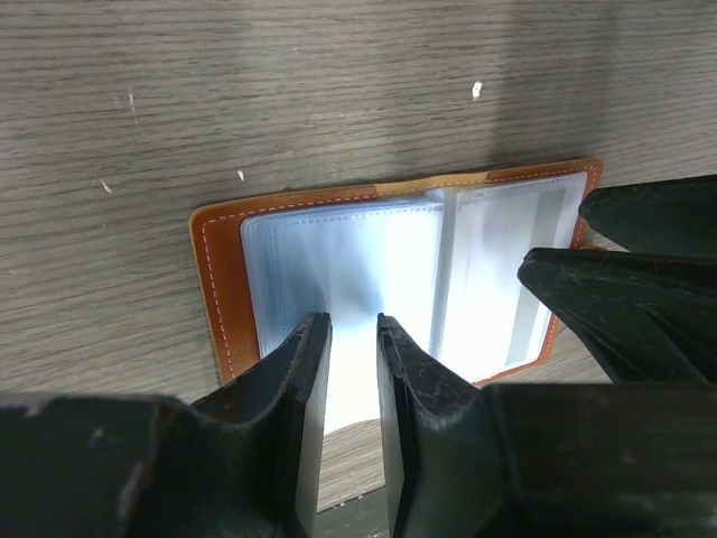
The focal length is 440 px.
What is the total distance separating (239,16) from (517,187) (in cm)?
10.7

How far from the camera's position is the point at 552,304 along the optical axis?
0.144 meters

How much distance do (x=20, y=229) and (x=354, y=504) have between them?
0.635 ft

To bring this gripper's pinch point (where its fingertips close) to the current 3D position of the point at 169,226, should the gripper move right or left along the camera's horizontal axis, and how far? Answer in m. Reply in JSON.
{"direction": "left", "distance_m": 0.050}

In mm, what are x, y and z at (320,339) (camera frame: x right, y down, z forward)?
(-11, 19, 122)

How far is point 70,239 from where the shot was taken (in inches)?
4.50

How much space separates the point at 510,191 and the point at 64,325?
0.150 metres

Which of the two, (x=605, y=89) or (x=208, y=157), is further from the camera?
(x=605, y=89)

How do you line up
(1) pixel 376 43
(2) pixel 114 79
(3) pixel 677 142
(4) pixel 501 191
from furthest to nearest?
(3) pixel 677 142, (4) pixel 501 191, (1) pixel 376 43, (2) pixel 114 79

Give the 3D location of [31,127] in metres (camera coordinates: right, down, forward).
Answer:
(-0.076, -0.033, 0.101)

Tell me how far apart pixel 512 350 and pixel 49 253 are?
17.9cm

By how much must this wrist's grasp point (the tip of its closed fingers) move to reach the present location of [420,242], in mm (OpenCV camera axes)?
(24, -28, 3)

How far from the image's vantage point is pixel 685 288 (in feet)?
0.340

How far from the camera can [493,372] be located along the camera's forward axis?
0.204m

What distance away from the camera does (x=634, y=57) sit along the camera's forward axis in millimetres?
162

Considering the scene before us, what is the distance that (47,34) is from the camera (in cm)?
9.4

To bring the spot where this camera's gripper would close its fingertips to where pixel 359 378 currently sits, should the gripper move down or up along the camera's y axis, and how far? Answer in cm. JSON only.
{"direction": "down", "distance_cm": 2.3}

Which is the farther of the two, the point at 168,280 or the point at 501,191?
the point at 501,191

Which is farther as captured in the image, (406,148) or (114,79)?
(406,148)

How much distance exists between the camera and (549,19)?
0.462ft

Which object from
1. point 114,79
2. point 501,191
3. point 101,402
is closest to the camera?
point 101,402

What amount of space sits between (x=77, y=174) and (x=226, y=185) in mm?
36

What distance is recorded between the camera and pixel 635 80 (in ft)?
0.549

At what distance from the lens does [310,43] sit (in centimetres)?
11.6

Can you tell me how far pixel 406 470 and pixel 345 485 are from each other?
0.164 metres

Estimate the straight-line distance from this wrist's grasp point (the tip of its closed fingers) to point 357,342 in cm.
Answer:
1.5

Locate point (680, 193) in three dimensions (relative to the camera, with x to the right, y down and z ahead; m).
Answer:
(0.102, -0.025, 0.138)
